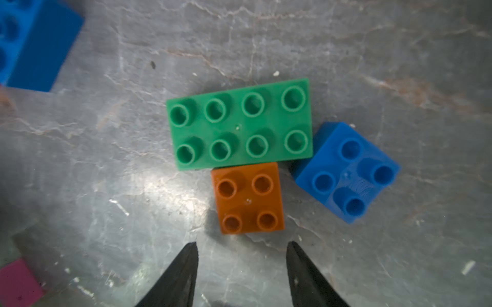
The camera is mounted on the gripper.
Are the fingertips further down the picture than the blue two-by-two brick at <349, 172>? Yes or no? Yes
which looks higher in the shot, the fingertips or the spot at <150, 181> The spot at <150, 181>
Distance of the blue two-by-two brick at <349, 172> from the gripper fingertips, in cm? 7 centimeters
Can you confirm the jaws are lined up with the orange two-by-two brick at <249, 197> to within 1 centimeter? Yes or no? No
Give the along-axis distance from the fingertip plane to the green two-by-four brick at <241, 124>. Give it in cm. 1 centimeter
